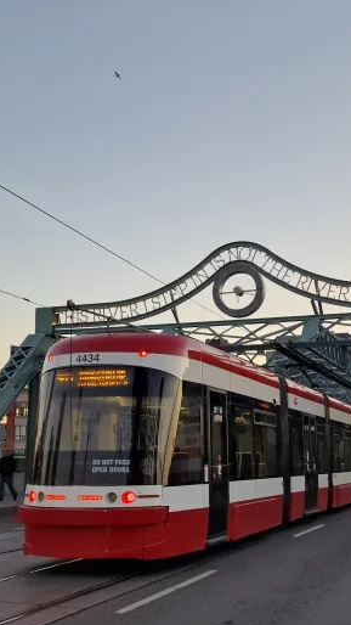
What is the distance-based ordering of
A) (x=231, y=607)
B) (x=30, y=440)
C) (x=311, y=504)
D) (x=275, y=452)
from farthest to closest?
(x=30, y=440)
(x=311, y=504)
(x=275, y=452)
(x=231, y=607)

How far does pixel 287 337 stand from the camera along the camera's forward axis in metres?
30.3

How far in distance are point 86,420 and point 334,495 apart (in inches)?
508

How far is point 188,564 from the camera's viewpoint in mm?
12449

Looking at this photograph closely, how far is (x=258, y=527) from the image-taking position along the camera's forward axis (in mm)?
14823

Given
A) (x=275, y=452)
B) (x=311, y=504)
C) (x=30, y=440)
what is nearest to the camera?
(x=275, y=452)

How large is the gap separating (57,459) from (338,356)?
2191 centimetres

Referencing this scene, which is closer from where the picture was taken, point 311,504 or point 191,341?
point 191,341

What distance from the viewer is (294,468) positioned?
17.9m

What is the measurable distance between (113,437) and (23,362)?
1729 cm

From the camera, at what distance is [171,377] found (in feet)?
38.2

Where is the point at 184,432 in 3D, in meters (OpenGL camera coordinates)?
(0.13, -1.87, -11.72)

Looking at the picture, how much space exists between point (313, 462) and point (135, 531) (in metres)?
10.00

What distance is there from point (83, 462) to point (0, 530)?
9.32 m

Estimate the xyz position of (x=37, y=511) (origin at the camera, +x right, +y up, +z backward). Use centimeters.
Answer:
(-199, -288, -1094)

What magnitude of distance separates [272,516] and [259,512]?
109cm

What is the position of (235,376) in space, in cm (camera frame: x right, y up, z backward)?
(112, -121, -1416)

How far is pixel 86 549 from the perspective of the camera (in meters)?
10.6

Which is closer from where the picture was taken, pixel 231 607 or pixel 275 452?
pixel 231 607

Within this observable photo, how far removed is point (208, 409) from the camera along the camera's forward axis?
1269 centimetres

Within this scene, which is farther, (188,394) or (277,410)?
(277,410)

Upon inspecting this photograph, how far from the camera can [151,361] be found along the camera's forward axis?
38.1ft

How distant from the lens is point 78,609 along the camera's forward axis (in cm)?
871
